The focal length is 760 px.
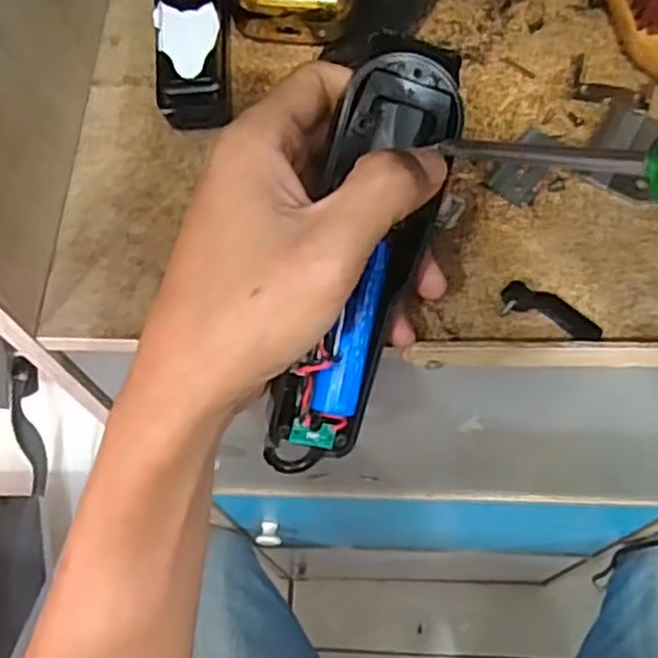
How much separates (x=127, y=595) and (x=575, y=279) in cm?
21.9

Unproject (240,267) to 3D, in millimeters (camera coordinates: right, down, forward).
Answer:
(-29, -20, 251)

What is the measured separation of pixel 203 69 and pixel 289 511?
1.612ft

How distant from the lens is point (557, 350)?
0.30 metres

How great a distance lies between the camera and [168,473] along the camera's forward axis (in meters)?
0.27

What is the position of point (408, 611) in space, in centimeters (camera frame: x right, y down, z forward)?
(11.7, 41.4, 109.8)

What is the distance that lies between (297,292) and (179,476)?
83 millimetres

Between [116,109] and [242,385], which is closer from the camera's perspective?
[242,385]

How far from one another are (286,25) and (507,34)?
0.11m

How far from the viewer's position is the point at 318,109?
28.4 cm

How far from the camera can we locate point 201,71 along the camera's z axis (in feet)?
1.11

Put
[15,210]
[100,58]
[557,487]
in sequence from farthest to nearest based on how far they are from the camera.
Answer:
[557,487] > [100,58] > [15,210]

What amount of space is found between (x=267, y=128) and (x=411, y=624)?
38.44 inches

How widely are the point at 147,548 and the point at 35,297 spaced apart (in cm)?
11.8

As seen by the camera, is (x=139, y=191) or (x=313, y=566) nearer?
(x=139, y=191)

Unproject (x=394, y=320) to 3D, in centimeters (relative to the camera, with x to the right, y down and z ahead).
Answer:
(2.6, -0.3, 29.6)

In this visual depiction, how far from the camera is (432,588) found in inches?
43.26

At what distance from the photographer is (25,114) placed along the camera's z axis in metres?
0.31

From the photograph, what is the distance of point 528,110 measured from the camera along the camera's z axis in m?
0.36

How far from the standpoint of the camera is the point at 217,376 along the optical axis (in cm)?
25.8

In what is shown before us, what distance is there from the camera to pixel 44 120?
325 mm

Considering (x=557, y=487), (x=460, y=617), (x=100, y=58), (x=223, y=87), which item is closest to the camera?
(x=223, y=87)

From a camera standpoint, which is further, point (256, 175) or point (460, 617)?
point (460, 617)
